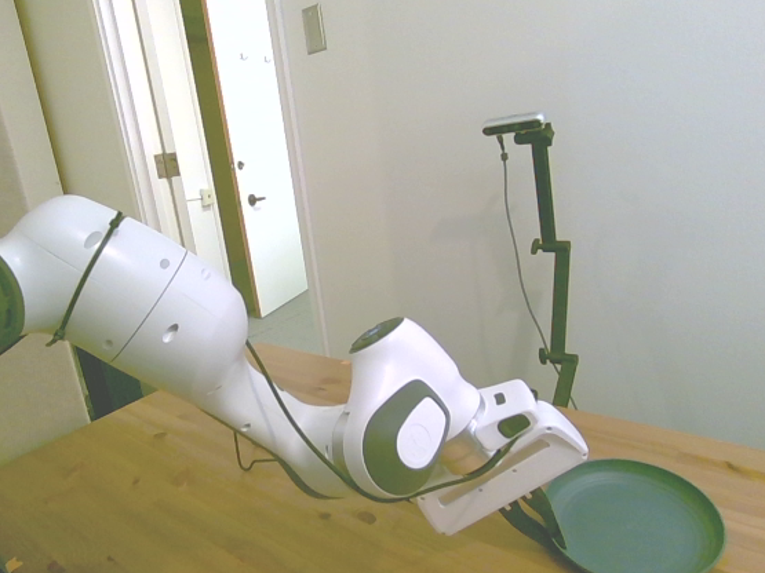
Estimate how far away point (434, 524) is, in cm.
61.8
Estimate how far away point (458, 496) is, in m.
0.606
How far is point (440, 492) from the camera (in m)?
0.603
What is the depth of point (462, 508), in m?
0.608
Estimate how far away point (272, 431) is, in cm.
55.3
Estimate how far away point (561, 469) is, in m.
0.577
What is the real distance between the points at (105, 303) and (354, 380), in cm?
24.5
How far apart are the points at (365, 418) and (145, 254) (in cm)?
23.9
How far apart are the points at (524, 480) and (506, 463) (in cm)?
2.7
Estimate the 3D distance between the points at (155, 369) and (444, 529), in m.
0.395
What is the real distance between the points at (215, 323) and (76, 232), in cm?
12.0
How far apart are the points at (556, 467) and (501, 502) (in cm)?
7.2
